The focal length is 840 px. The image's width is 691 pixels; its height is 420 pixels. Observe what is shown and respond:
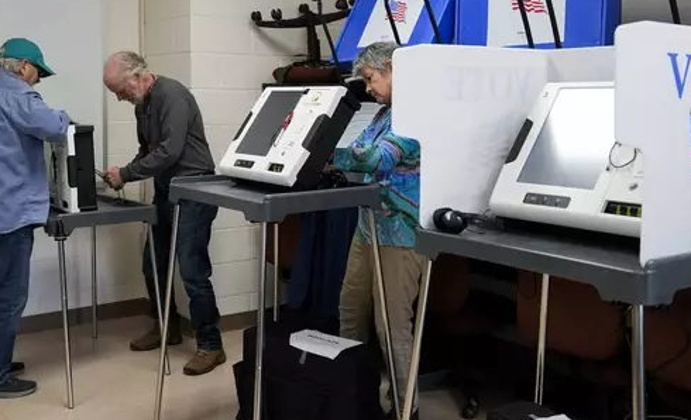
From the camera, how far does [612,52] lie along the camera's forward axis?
2.10m

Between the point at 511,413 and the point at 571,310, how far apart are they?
443 millimetres

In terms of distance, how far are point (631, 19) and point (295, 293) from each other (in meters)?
1.67

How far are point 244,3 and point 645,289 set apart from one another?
3.18m

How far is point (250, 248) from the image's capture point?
4338 millimetres

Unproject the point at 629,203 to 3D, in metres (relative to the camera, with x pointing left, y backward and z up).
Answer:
(-0.55, -1.61, 0.01)

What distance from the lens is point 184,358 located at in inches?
153

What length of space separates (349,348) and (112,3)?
254 centimetres

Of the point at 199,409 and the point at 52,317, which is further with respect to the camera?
the point at 52,317

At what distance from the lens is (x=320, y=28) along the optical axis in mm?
4536

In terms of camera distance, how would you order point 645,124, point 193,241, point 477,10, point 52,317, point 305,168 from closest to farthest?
1. point 645,124
2. point 305,168
3. point 477,10
4. point 193,241
5. point 52,317

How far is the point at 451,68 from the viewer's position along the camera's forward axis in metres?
1.98

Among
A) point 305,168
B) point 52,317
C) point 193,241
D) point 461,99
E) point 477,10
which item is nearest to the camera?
point 461,99

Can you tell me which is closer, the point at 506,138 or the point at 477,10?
the point at 506,138

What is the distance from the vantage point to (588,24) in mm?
2588

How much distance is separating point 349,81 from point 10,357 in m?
1.73

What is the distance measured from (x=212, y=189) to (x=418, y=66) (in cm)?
90

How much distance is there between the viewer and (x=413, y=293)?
2.88 m

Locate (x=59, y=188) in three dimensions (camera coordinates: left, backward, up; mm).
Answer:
(1126, -3389, 86)

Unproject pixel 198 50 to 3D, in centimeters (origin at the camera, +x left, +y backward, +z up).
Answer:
(70, -408, 77)

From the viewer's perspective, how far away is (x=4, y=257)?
10.9 feet

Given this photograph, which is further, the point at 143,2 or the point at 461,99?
the point at 143,2

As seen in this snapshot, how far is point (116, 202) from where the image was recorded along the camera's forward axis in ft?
11.6
